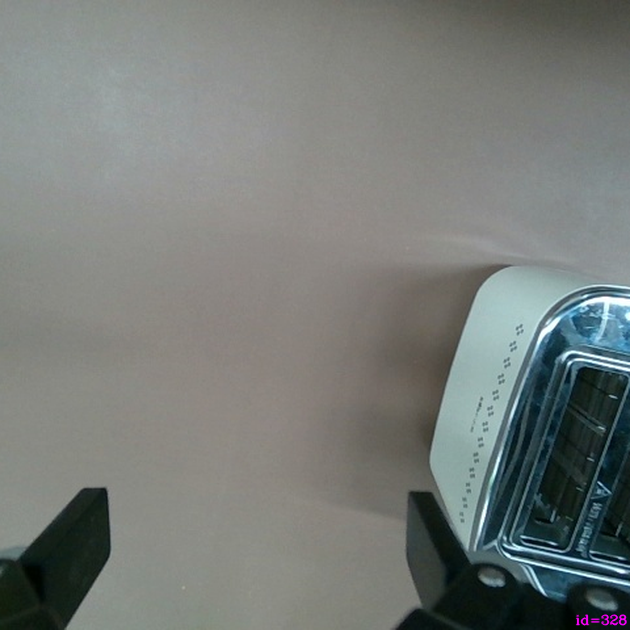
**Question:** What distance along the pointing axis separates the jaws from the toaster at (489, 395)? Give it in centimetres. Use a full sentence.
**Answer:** In the gripper's forward direction, the gap from the tips to the toaster at (489, 395) measures 23.0 cm.

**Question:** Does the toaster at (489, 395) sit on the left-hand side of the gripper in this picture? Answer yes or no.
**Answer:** No.

